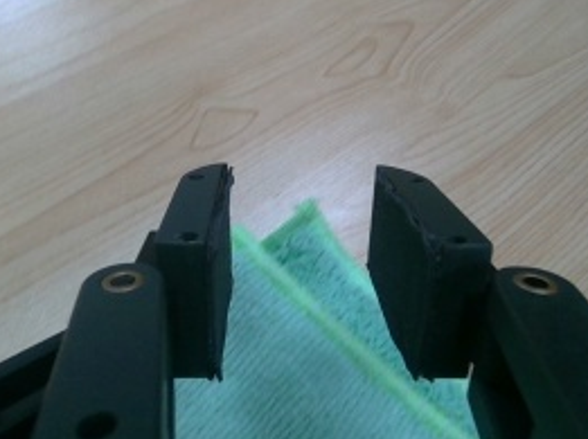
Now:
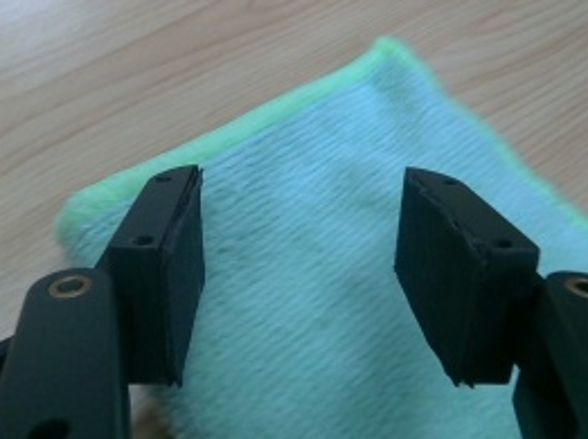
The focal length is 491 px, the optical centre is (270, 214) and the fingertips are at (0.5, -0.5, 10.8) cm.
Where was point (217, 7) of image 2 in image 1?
[161, 149]
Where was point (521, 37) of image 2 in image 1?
[446, 160]
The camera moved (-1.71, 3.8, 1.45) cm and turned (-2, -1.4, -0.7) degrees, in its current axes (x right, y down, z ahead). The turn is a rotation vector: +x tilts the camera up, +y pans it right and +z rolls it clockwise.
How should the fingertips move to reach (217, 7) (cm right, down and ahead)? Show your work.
In image 1: (161, 149)
Lens distortion: small
With the camera's turn undone = (161, 149) rotated by (2, 1.4, 0.7) degrees = (174, 131)
Shift in y = 131 - 7 = 124 px
Pixels from centre = 131 - 214 = -83 px
Depth = (focal length · move down - pixels from centre · move ahead) / shift = (491 · 3.8 - (-83) · 1.45) / 124 = (1865.8 - (-120.35)) / 124 = 1986.15 / 124 = 16.0 cm
Right of the camera = (x - centre x) · depth / focal length = (217 - 270) · 16.0 / 491 = -1.7 cm
Down from the camera = (y - centre y) · depth / focal length = (7 - 214) · 16.0 / 491 = -6.7 cm
From the fingertips = (right, down, depth) - fingertips = (-1.7, -6.7, 16.0) - (0.5, -0.5, 10.8) = (-2.2, -6.2, 5.2) cm
If I closed now, would that point be between the fingertips? no
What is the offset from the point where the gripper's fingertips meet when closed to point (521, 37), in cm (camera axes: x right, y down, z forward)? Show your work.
In image 1: (446, 160)
Lens distortion: small
With the camera's turn undone = (446, 160) rotated by (2, 1.4, 0.7) degrees = (461, 144)
Shift in y = 144 - 37 = 107 px
Pixels from centre = 144 - 214 = -70 px
Depth = (focal length · move down - pixels from centre · move ahead) / shift = (491 · 3.8 - (-70) · 1.45) / 107 = (1865.8 - (-101.5)) / 107 = 1967.3 / 107 = 18.4 cm
Right of the camera = (x - centre x) · depth / focal length = (521 - 270) · 18.4 / 491 = 9.4 cm
Down from the camera = (y - centre y) · depth / focal length = (37 - 214) · 18.4 / 491 = -6.6 cm
From the fingertips = (right, down, depth) - fingertips = (9.4, -6.6, 18.4) - (0.5, -0.5, 10.8) = (8.9, -6.1, 7.6) cm
If I closed now, would that point be between the fingertips? no
